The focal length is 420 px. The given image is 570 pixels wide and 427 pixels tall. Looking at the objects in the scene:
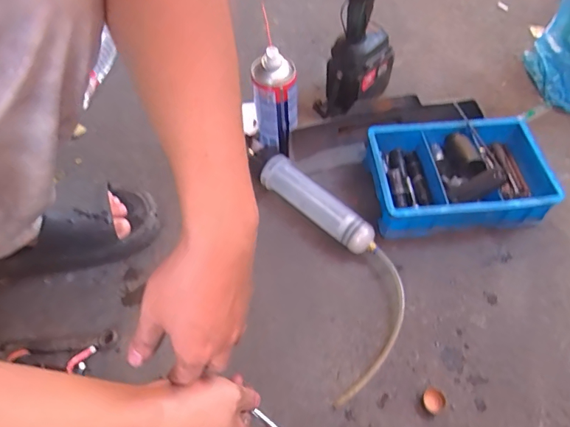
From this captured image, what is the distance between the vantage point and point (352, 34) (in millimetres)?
665

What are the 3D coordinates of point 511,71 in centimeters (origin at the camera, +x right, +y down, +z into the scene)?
(46.2, -29.1, 81.2)

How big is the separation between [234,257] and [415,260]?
0.37 meters

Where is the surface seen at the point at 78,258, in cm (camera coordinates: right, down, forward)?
(-27.9, 6.2, 59.0)

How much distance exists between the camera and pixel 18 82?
282 millimetres

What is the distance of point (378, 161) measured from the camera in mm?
616

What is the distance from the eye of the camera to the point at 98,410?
32.4 centimetres

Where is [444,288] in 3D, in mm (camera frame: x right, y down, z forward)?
(222, 105, 563)

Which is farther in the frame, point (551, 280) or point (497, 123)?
point (497, 123)

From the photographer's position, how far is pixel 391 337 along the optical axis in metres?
0.51

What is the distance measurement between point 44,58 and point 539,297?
0.61 m

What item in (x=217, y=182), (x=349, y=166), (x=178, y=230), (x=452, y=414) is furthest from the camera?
(x=349, y=166)

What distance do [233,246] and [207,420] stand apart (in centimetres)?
17.6

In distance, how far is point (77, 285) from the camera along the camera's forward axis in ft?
1.94

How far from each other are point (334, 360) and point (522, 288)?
28.5 cm

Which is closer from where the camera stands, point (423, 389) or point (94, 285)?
point (423, 389)

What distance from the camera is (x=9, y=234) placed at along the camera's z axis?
45.8 centimetres

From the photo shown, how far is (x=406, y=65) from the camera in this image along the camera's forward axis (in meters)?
0.86

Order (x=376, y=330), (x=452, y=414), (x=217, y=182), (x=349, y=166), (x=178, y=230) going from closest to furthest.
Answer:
(x=217, y=182)
(x=452, y=414)
(x=376, y=330)
(x=178, y=230)
(x=349, y=166)

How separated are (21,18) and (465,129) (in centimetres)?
59.5

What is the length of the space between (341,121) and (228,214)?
44.4 cm

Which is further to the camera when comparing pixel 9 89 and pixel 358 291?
pixel 358 291

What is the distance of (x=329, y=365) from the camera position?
1.690 ft
